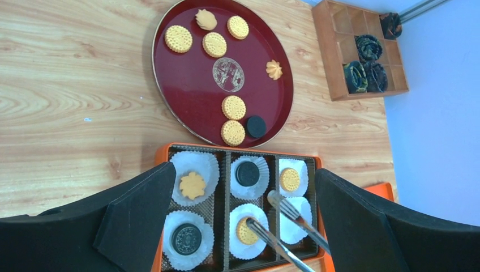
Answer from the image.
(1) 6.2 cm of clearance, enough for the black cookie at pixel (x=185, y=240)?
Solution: Yep.
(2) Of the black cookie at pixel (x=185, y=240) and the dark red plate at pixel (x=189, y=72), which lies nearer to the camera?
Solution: The black cookie.
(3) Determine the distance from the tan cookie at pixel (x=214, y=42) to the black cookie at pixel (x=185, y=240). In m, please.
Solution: 0.351 m.
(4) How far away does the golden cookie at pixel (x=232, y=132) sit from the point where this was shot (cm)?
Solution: 45.3 cm.
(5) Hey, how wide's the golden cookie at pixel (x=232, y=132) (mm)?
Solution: 46 mm.
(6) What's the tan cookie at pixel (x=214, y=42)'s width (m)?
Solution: 0.047 m.
